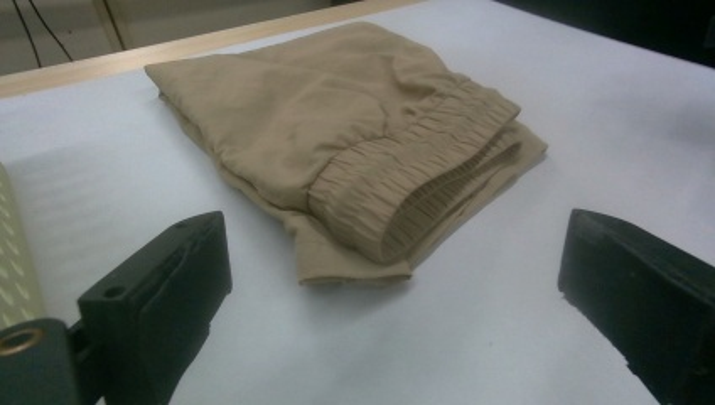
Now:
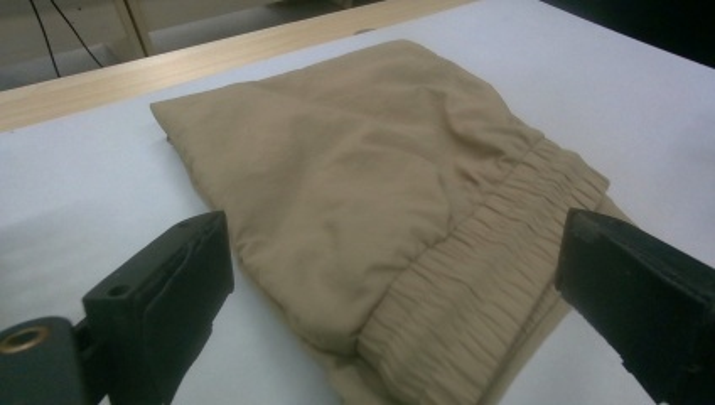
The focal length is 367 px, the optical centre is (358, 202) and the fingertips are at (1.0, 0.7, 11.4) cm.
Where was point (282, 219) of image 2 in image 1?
[254, 137]
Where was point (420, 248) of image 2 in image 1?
[359, 139]
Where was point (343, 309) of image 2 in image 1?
[297, 174]
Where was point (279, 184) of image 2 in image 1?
[252, 116]
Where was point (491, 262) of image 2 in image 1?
[415, 149]
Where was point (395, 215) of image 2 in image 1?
[341, 121]
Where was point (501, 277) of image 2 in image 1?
[421, 157]
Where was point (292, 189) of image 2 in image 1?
[263, 120]
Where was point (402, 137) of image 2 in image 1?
[354, 85]
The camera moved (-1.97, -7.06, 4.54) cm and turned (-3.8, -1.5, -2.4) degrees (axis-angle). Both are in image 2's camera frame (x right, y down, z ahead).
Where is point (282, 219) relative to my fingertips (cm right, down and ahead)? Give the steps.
Match in image 1: (254, 137)
Lens distortion: small
Corrected for the turn = (254, 137) rotated by (3.8, 1.5, 2.4) degrees = (266, 108)
Disparity in y = 108 - 219 = -111 px
Pixels from centre = 108 - 202 = -94 px
Depth = (focal length × move down - pixels from centre × move ahead) / disparity = (367 × (-7.06) - (-94) × 4.54) / (-111) = (-2591.02 - (-426.76)) / (-111) = -2164.26 / (-111) = 19.5 cm
Right of the camera = (x - centre x) × depth / focal length = (282 - 358) × 19.5 / 367 = -4.0 cm
Down from the camera = (y - centre y) × depth / focal length = (219 - 202) × 19.5 / 367 = 0.9 cm
From the fingertips = (right, down, depth) - fingertips = (-4.0, 0.9, 19.5) - (1.0, 0.7, 11.4) = (-5.0, 0.2, 8.1) cm
Would closing now pinch that exact spot? no
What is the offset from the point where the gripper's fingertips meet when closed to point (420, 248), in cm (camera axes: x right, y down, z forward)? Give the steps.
Match in image 1: (359, 139)
Lens distortion: small
Corrected for the turn = (359, 139) rotated by (3.8, 1.5, 2.4) degrees = (372, 114)
Disparity in y = 114 - 248 = -134 px
Pixels from centre = 114 - 202 = -88 px
Depth = (focal length × move down - pixels from centre × move ahead) / disparity = (367 × (-7.06) - (-88) × 4.54) / (-134) = (-2591.02 - (-399.52)) / (-134) = -2191.5 / (-134) = 16.4 cm
Right of the camera = (x - centre x) × depth / focal length = (420 - 358) × 16.4 / 367 = 2.8 cm
Down from the camera = (y - centre y) × depth / focal length = (248 - 202) × 16.4 / 367 = 2.1 cm
From the fingertips = (right, down, depth) - fingertips = (2.8, 2.1, 16.4) - (1.0, 0.7, 11.4) = (1.8, 1.4, 5.0) cm
Would closing now pinch that exact spot? no
